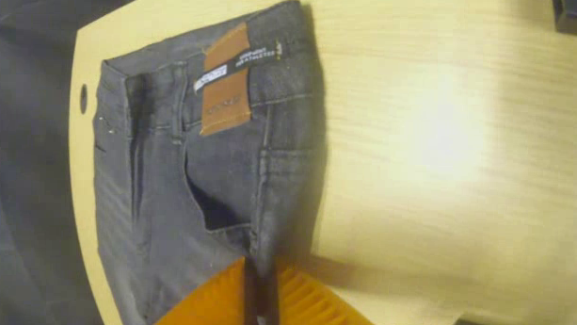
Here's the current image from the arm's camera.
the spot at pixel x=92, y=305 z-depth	786 millimeters.
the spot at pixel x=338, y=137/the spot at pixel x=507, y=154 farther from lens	The spot at pixel x=338, y=137.
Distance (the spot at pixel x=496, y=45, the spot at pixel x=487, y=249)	100 millimeters.
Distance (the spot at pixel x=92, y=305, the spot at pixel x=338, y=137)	1122 millimeters.
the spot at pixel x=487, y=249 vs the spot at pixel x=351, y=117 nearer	The spot at pixel x=487, y=249.
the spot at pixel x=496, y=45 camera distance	97 millimeters.
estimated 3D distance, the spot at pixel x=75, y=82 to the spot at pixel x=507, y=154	637 millimeters.
